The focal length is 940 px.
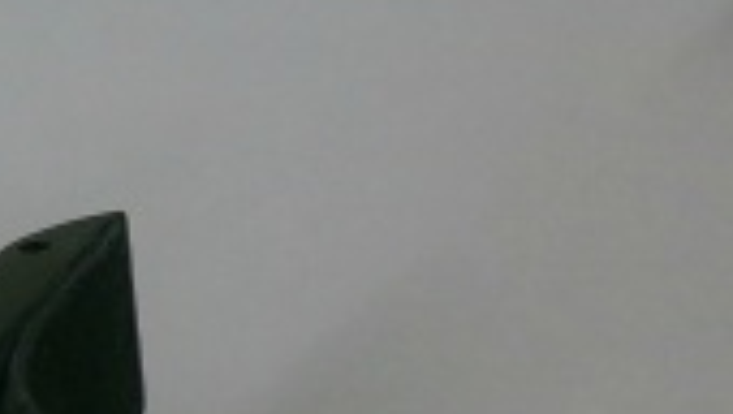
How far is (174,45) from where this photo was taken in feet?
0.842

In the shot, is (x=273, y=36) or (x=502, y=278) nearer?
(x=502, y=278)

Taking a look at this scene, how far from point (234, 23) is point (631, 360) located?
141mm

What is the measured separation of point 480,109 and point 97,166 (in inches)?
4.05

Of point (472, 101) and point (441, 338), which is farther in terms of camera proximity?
point (472, 101)

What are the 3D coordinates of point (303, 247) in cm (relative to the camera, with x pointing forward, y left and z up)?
(22.2, 1.5, -1.0)

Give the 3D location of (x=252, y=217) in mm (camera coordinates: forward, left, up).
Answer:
(225, 27, -3)

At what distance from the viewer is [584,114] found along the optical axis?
265 mm

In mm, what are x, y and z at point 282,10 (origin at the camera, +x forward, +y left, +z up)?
(272, 24, 56)

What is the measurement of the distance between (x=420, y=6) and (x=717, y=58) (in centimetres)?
9.5

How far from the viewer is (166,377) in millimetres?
196

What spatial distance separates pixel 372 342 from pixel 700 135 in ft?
0.402

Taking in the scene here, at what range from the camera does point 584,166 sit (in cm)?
25.3

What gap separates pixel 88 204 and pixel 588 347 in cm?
12.1

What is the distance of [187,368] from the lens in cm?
19.8

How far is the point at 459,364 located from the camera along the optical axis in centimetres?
20.9

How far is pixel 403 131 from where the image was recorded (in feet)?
0.821

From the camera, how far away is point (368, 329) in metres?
0.211

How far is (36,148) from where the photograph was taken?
22.8 centimetres

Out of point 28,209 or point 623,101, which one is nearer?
point 28,209
